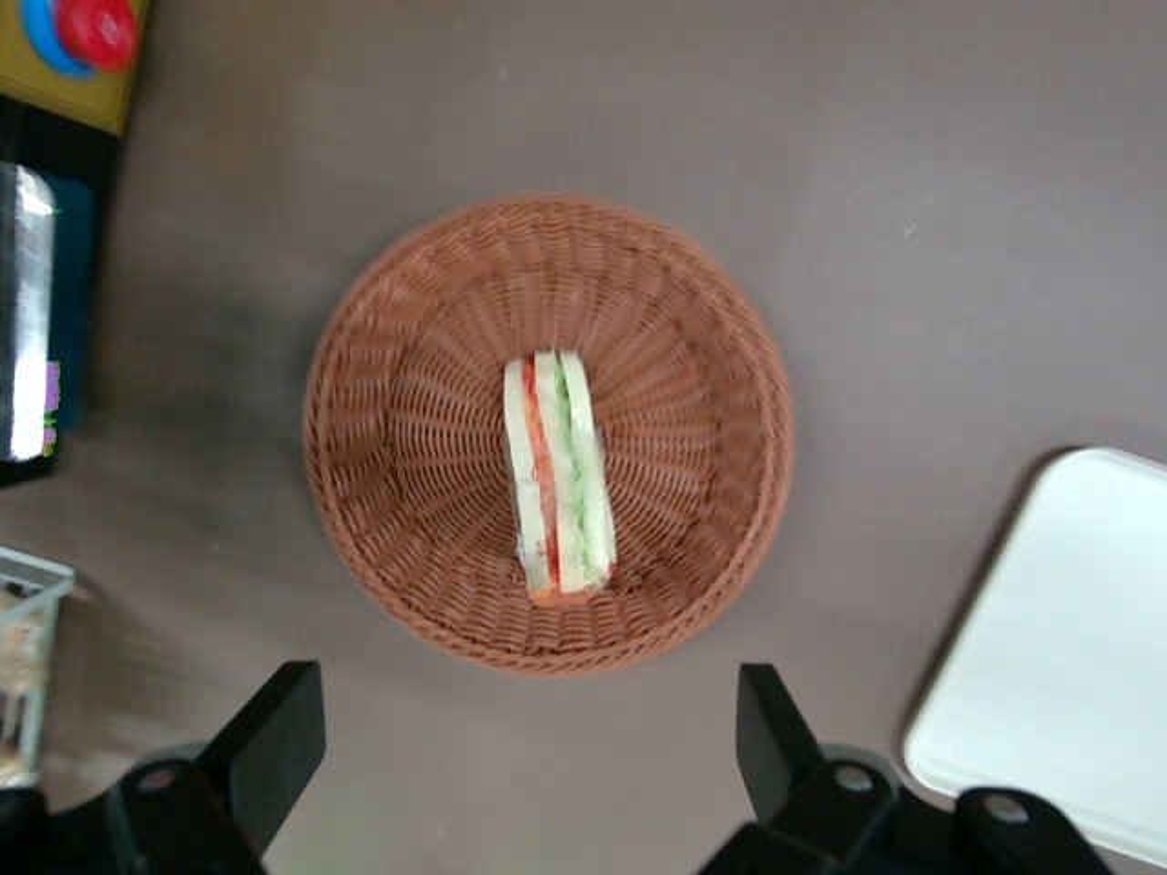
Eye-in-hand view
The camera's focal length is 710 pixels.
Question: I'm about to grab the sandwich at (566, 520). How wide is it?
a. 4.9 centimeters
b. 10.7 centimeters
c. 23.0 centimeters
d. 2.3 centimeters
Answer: a

